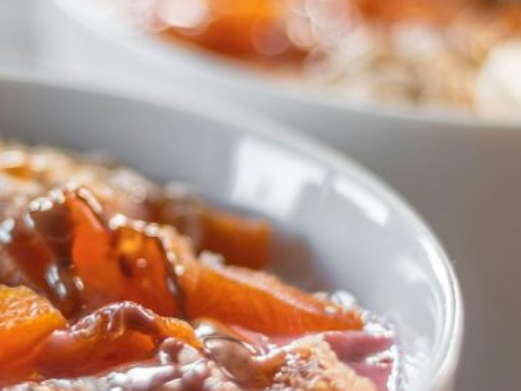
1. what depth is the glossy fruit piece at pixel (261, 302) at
approximately 312 mm
